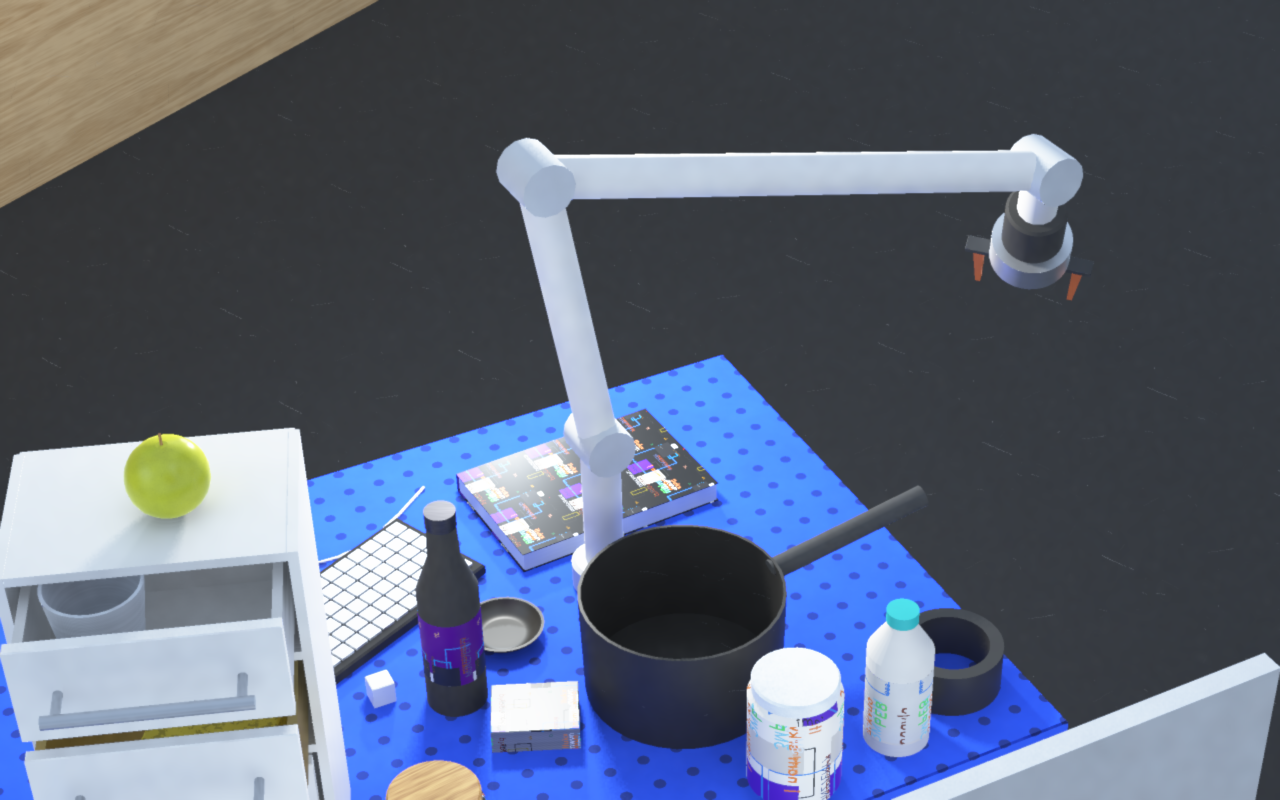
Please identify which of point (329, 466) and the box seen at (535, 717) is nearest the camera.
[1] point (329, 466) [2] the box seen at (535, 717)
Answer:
2
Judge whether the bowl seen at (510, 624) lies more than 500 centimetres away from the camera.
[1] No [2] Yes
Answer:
1
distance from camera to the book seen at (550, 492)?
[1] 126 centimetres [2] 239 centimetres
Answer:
2
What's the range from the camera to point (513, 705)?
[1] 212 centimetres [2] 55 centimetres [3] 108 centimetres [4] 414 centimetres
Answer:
1
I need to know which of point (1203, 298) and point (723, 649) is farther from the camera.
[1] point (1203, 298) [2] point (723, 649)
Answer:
1
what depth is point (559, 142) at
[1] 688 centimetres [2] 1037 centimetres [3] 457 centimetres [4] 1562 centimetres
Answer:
3
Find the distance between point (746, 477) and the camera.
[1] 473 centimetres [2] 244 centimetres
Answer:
2
